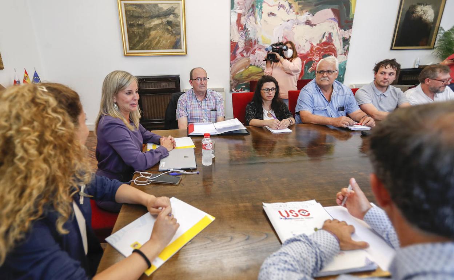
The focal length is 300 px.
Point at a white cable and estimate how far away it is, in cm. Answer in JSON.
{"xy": [149, 177], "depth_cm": 144.3}
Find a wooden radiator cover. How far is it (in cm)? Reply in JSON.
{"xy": [156, 98], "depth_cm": 406.0}
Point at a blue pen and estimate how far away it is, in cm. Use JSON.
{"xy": [184, 173], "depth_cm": 148.4}
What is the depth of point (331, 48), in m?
4.319
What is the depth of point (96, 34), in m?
3.832
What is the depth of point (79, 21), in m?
3.746
